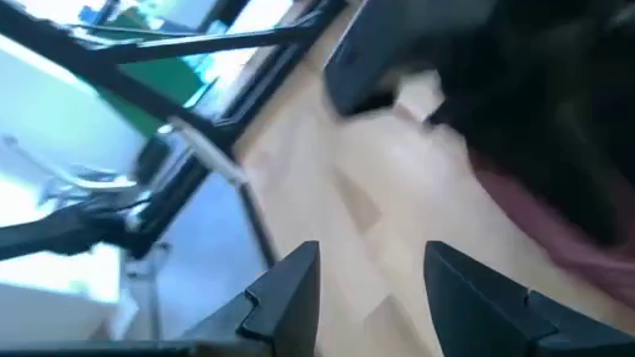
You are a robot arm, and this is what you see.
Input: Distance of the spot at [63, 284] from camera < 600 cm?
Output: yes
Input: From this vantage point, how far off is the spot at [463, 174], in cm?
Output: 35
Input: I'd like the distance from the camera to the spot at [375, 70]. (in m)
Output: 0.11
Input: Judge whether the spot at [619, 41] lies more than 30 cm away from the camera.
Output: no
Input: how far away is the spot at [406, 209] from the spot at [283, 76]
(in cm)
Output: 39
